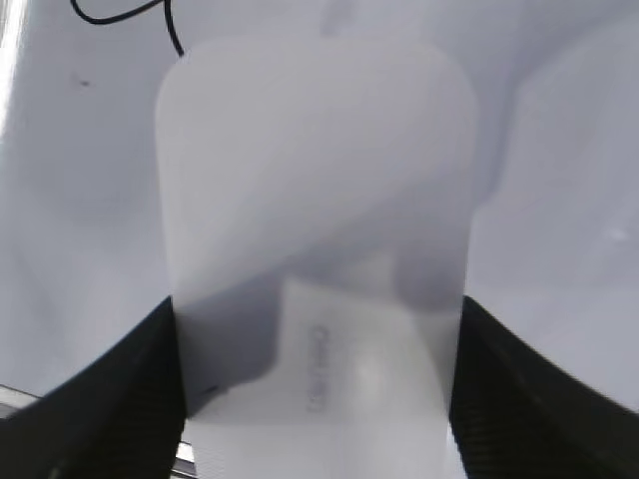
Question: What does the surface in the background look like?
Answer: It is a smooth, pale grey-blue surface with soft shadows and a few dark marks.

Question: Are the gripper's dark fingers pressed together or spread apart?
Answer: Spread apart

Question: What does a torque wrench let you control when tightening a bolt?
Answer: How much torque is applied

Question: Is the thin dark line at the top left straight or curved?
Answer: Curved

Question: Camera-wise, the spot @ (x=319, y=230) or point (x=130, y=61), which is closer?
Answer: The spot @ (x=319, y=230)

